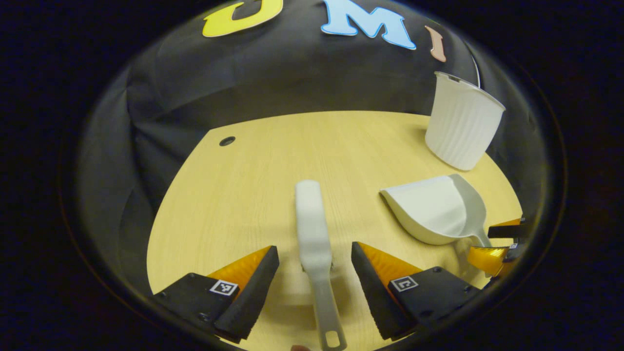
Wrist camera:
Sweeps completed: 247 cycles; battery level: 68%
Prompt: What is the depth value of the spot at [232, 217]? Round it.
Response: 26 cm

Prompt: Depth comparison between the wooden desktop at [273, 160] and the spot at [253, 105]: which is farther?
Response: The spot at [253, 105]

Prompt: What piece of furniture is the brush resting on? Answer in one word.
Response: Table

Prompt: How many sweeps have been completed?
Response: 247 cycles have been completed.

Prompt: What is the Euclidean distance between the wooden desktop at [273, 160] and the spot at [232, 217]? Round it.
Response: 18 cm

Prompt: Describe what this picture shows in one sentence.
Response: A fisheye view from a gripper shows a brush between its two fingers, with a dustpan and a white bin nearby on a light wooden table in front of a dark cloth with colourful letters.

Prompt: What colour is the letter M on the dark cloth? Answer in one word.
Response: Blue

